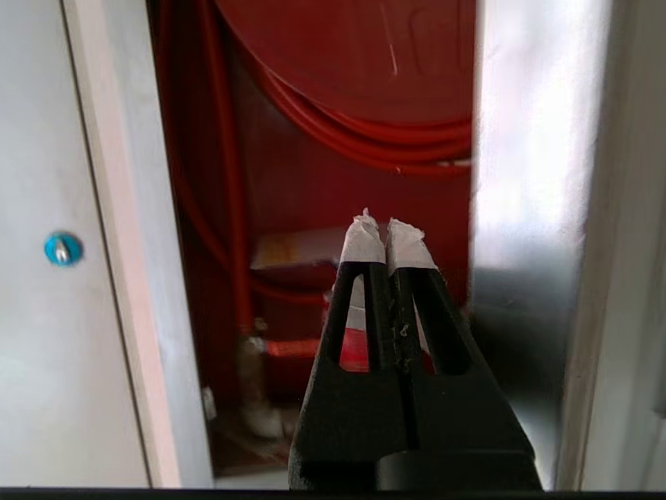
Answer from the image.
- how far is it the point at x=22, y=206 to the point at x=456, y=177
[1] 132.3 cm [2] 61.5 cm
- [2]
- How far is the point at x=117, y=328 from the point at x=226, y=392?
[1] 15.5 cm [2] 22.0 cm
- [2]
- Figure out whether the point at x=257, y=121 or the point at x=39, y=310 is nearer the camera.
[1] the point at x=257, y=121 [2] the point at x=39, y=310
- [1]
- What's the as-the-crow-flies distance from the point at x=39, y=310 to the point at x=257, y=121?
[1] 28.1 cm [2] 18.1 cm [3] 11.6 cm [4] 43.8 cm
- [4]
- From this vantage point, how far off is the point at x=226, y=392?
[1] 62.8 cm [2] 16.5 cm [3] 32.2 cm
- [1]
